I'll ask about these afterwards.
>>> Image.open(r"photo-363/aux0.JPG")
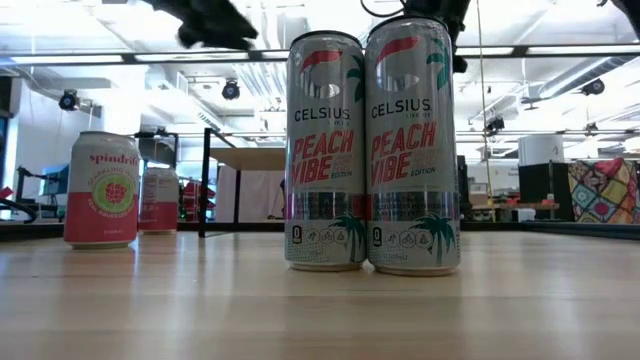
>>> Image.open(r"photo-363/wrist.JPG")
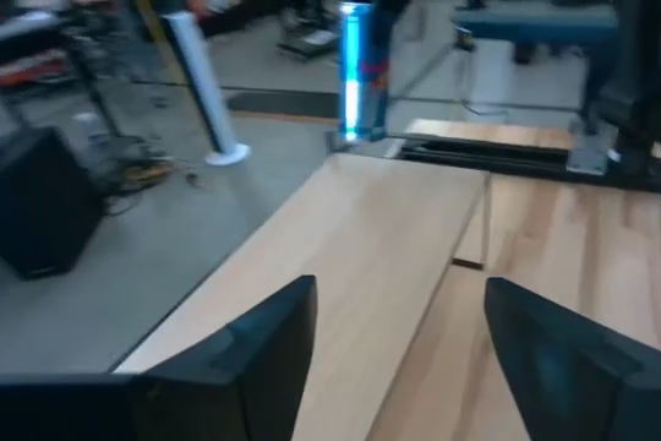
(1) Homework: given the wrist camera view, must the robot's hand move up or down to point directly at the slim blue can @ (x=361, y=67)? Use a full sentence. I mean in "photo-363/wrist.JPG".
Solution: To point right at the slim blue can @ (x=361, y=67), the image-frame shift for the gripper is up.
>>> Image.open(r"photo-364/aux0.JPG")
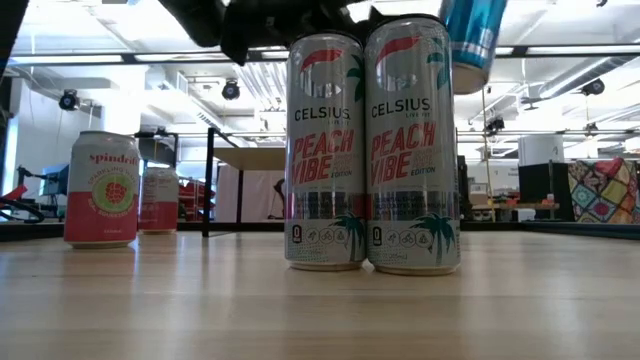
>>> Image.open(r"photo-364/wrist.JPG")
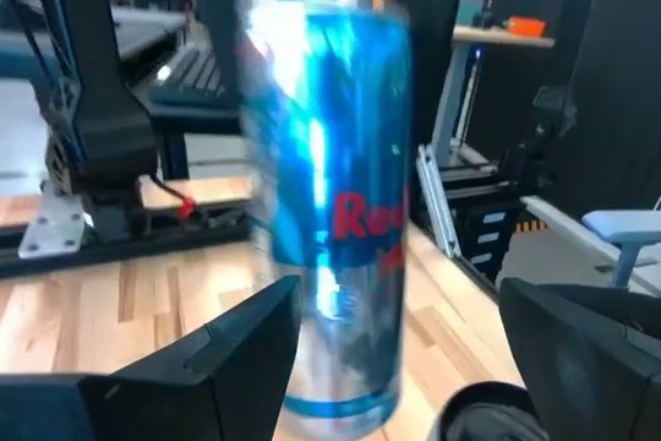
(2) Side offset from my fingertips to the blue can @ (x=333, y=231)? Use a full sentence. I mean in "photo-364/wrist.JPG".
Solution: Measured left/right from the fingertips, the blue can @ (x=333, y=231) sits 0.019 meters to the left.
